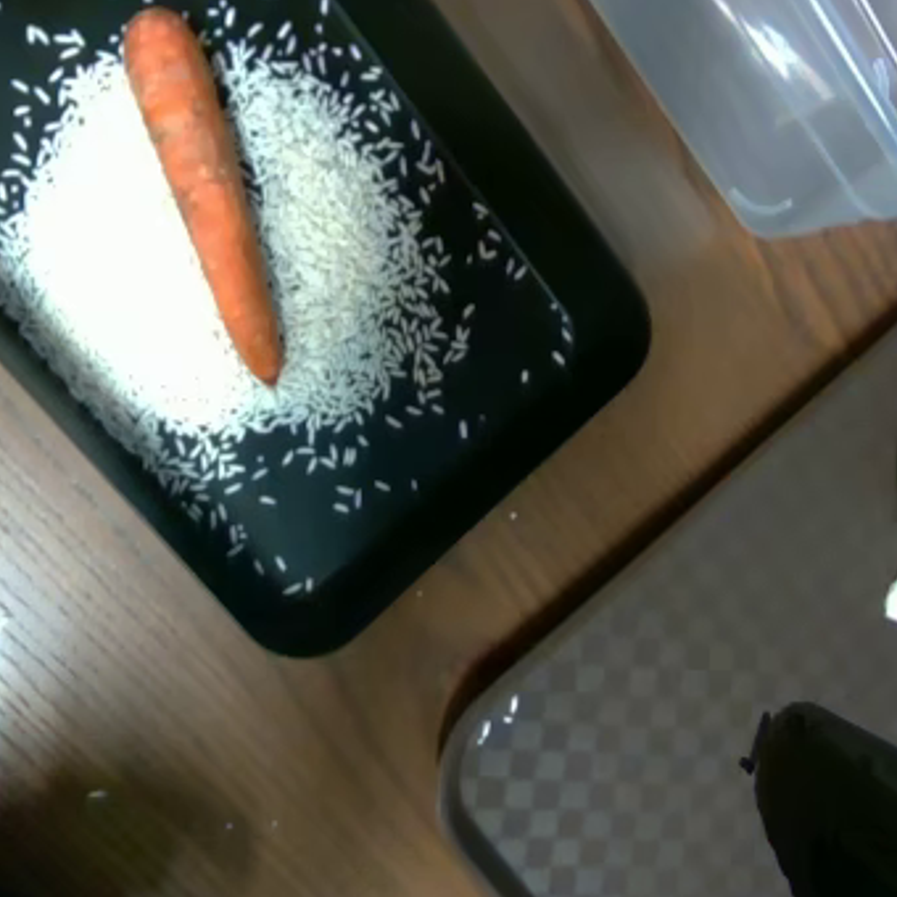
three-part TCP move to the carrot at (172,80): Left: 6.0 cm, then up: 5.8 cm, then forward: 23.4 cm
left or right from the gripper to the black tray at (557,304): Right
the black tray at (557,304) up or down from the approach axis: Down
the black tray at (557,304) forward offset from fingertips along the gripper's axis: 26.2 cm
